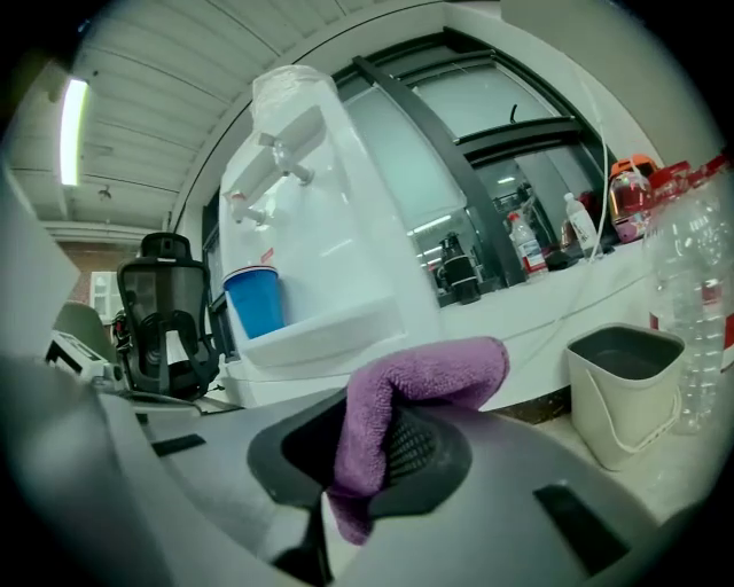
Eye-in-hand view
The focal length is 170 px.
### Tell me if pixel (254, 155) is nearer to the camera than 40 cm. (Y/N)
Y

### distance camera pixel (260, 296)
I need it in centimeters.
17.7

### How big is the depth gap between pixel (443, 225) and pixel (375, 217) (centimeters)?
57.8

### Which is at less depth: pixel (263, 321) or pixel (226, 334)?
pixel (263, 321)

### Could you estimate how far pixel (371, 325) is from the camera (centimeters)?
12.9

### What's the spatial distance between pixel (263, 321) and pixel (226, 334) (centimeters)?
213.8

